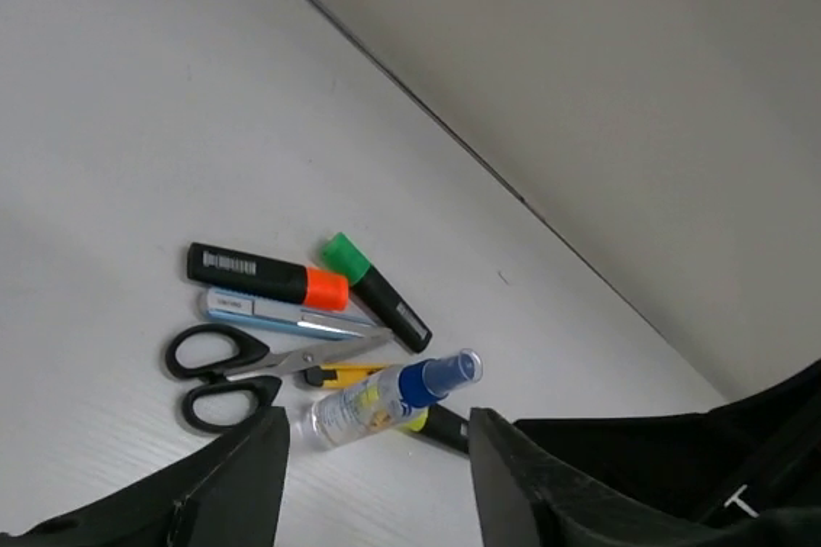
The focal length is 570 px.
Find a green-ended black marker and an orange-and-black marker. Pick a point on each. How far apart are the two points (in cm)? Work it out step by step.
Green-ended black marker: at (344, 260), depth ≈ 39.6 cm
Orange-and-black marker: at (231, 269), depth ≈ 33.6 cm
Gap across the image ≈ 6.3 cm
Depth gap = 39.6 − 33.6 = 6.0 cm
Distance = √(gap across the image² + depth gap²) = √(6.3² + 6.0²) = 8.7 cm
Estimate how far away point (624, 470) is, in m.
0.217
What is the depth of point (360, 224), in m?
0.441
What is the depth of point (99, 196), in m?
0.313
